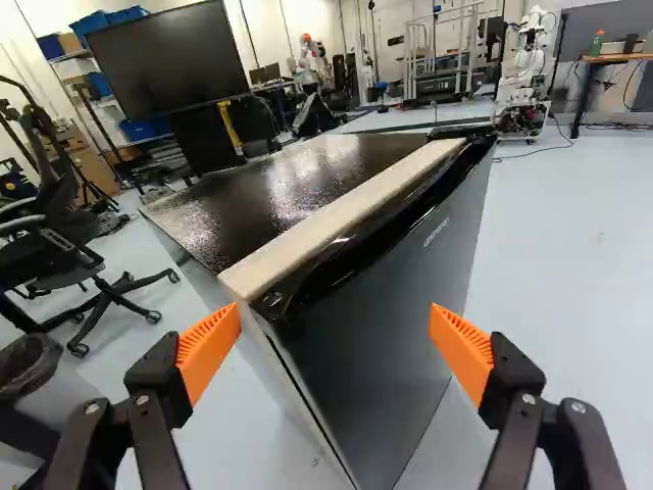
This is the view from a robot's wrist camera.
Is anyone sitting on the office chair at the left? No, the office chair is unoccupied.
Camera distance of the spot at (456,341)? Reply in plain English. Roughly 14.4 centimeters from the viewpoint.
Going by depth from the camera, is the spot at (555,282) the nearer one relative to the spot at (196,168)? Yes or no? yes
camera to the spot at (342,214) distance pls
Reply in plain English. The spot at (342,214) sits about 25.3 centimeters away.
Need the camera-distance difference: the spot at (383,36) minus the spot at (521,376). Reply in plain English. It's 727.0 centimeters farther away.
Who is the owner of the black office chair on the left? The photo does not show who owns the chair.
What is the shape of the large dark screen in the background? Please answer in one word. Rectangular
